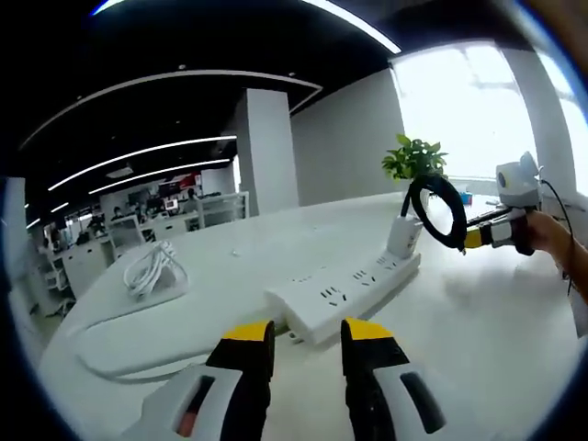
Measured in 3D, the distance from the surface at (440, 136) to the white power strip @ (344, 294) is 2.43 m.
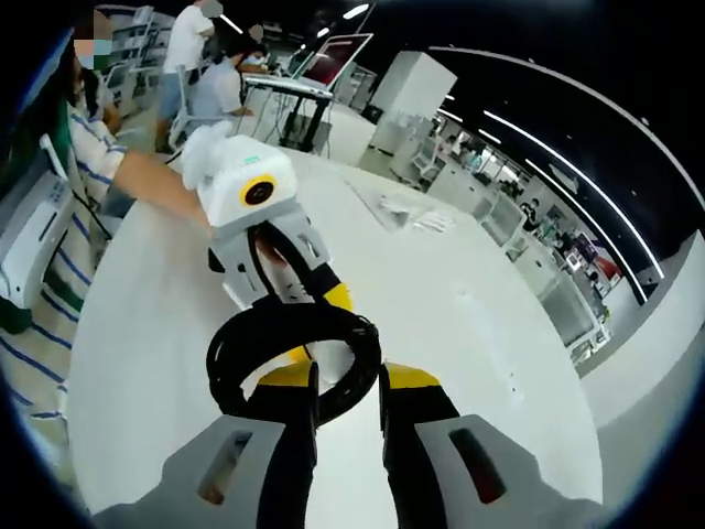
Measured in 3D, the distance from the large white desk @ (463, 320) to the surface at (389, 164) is 3.86 m.
